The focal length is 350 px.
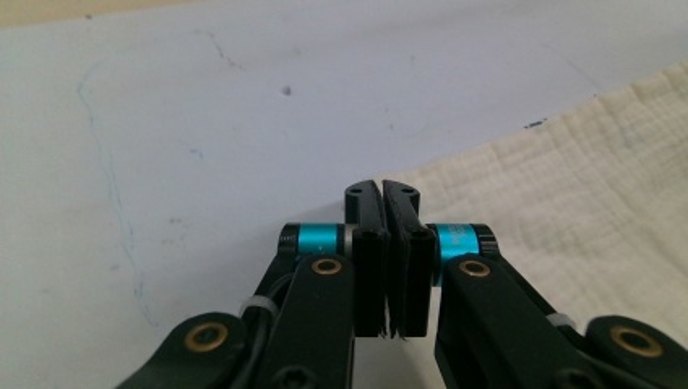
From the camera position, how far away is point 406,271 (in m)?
0.08

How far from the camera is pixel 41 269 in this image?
127mm

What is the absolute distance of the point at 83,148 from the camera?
15.5cm

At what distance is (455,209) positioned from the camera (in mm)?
166

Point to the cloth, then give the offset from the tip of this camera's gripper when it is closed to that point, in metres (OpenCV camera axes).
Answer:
[568, 177], offset (0.111, -0.017, 0.075)

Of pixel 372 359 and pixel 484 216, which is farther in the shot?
pixel 484 216

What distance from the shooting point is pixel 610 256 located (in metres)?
0.17

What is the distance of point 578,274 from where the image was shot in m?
0.16

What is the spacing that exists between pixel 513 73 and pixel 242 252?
0.20 meters

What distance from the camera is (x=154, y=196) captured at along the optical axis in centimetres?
14.8

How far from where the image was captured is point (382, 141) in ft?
0.60

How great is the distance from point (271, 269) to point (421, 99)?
0.16 m

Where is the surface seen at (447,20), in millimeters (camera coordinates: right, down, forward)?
(74, -126, 252)

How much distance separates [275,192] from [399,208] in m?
0.08

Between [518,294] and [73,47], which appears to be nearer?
[518,294]

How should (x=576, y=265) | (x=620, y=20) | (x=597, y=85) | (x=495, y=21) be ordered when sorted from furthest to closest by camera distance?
(x=620, y=20) > (x=495, y=21) > (x=597, y=85) > (x=576, y=265)

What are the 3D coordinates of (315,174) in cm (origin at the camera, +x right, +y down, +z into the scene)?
(-1.3, -1.0, 16.6)

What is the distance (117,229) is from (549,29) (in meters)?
0.31
